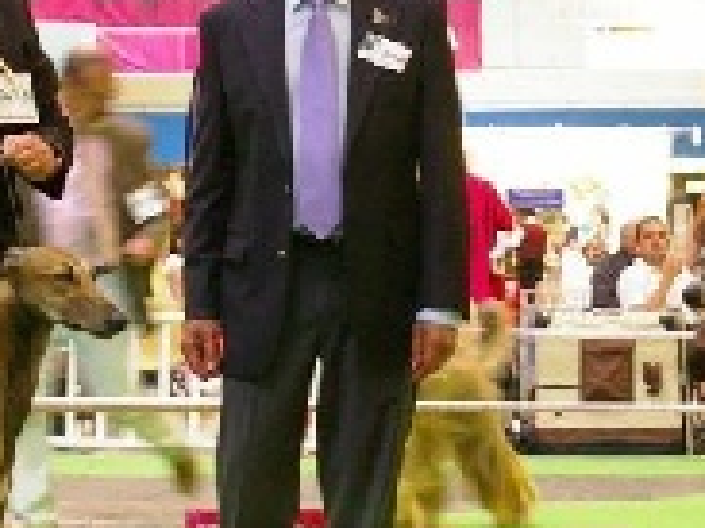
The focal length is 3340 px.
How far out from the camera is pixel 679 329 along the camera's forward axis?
16.6 meters

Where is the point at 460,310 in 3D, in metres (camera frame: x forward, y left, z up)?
(5.71, -0.18, -0.08)

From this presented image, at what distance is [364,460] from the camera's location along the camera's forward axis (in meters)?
5.78

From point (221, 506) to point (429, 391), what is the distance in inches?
175

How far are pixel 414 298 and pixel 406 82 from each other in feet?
1.22

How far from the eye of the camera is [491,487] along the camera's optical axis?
34.6ft

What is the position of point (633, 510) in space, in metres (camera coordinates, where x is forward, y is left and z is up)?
(12.36, -1.04, -0.91)

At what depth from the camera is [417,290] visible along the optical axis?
576 cm

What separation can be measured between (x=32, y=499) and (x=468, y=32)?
10.8 m

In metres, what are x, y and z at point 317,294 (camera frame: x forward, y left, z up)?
(5.73, 0.06, -0.05)

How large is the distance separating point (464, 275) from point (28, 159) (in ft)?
2.69

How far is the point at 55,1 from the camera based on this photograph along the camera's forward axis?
1956 centimetres

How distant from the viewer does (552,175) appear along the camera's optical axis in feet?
92.8

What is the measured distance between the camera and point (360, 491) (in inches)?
228

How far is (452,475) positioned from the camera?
1143 centimetres

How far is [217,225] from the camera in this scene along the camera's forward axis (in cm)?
581

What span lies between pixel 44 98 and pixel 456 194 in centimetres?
72
